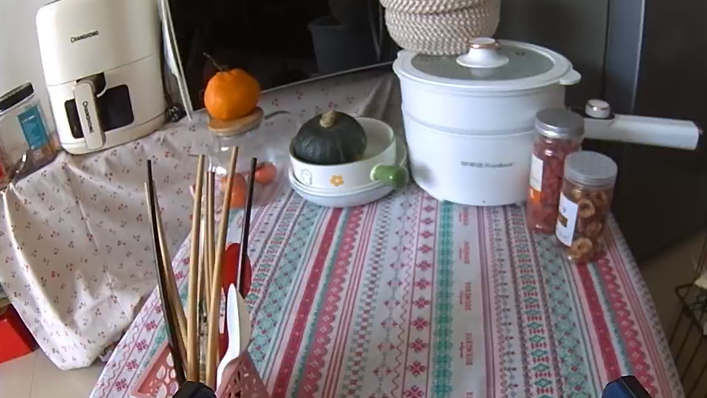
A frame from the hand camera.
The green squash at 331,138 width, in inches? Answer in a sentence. From the image, the width of the green squash at 331,138 is estimated at 4.0 in.
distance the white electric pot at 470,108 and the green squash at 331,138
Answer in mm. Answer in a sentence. Taking depth into account, the white electric pot at 470,108 and the green squash at 331,138 are 197 mm apart.
